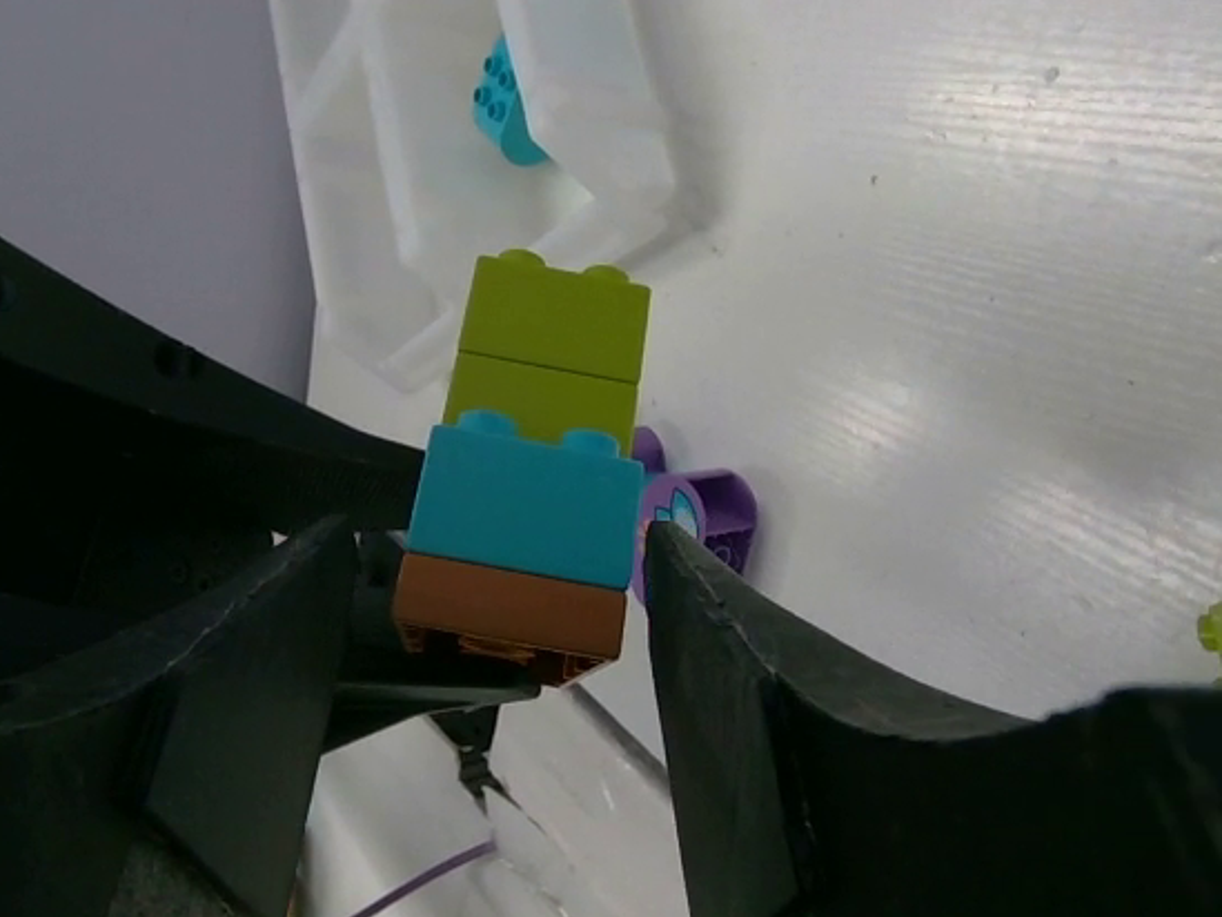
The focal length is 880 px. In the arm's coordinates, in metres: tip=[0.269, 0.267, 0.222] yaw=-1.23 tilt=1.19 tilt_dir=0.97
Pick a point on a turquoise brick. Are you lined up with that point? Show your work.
Turquoise brick: pixel (506, 499)
Going straight down, the gripper lands at: (1077, 478)
Gap right in the picture ≈ 0.019 m, after correcting for the viewing angle (in raw pixels, the point is left of the landing spot)
Gap up in the picture ≈ 0.008 m, after correcting for the viewing angle (in raw pixels, the point is below the landing spot)
Picture right, in the arm's axes = (cos(yaw), sin(yaw)) = (cos(-1.23), sin(-1.23)) = (0.334, -0.942)
Picture up, in the arm's axes = (-sin(yaw), cos(yaw)) = (0.942, 0.334)
Move = gap right * picture right + gap up * picture up = 0.019 * (0.334, -0.942) + 0.008 * (0.942, 0.334) = (0.014, -0.015) m
New position = tip + move = (0.269, 0.267) + (0.014, -0.015) = (0.283, 0.252) m
Length of the move = sqrt(0.014^2 + (-0.015)^2) = 0.021 m
Lined up (within 0.02 m)? 0.021 >= 0.02, so no
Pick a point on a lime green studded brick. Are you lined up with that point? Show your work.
Lime green studded brick: pixel (537, 314)
Going straight down, the gripper lands at: (1077, 478)
Gap right in the picture ≈ 0.002 m
Gap up in the picture ≈ 0.038 m
Picture right, in the arm's axes = (cos(yaw), sin(yaw)) = (cos(-1.23), sin(-1.23)) = (0.334, -0.942)
Picture up, in the arm's axes = (-sin(yaw), cos(yaw)) = (0.942, 0.334)
Move = gap right * picture right + gap up * picture up = 0.002 * (0.334, -0.942) + 0.038 * (0.942, 0.334) = (0.036, 0.011) m
New position = tip + move = (0.269, 0.267) + (0.036, 0.011) = (0.305, 0.278) m
Length of the move = sqrt(0.036^2 + 0.011^2) = 0.038 m
Lined up (within 0.02 m)? 0.038 >= 0.02, so no
